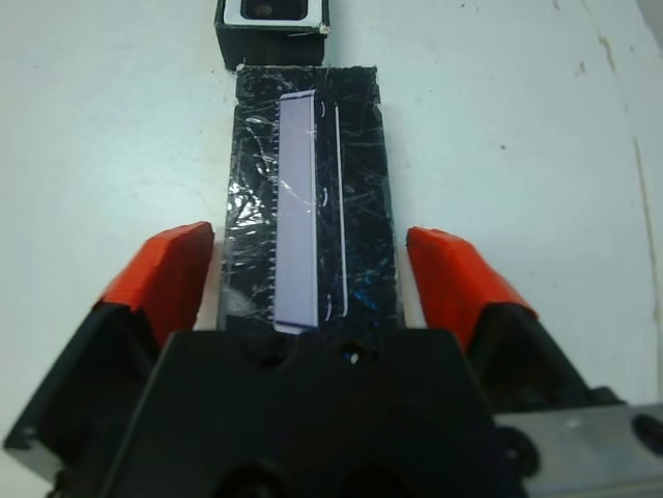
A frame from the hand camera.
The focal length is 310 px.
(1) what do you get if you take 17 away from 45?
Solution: 45 minus 17 is 28.
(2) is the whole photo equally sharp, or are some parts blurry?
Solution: some parts are blurry, especially the dark gripper body close to the camera.
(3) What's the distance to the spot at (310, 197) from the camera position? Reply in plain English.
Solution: The estimated depth of the spot at (310, 197) from the camera is 11.1 centimetres.
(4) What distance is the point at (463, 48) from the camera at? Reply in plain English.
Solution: The distance from the camera to the point at (463, 48) is 16.7 centimetres.
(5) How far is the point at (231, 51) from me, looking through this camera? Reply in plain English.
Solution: In this image, the depth of the point at (231, 51) is roughly 14.8 centimetres.
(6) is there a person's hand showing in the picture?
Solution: no, there isn't one
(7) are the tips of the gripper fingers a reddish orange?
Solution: yes, both fingertips are reddish orange.
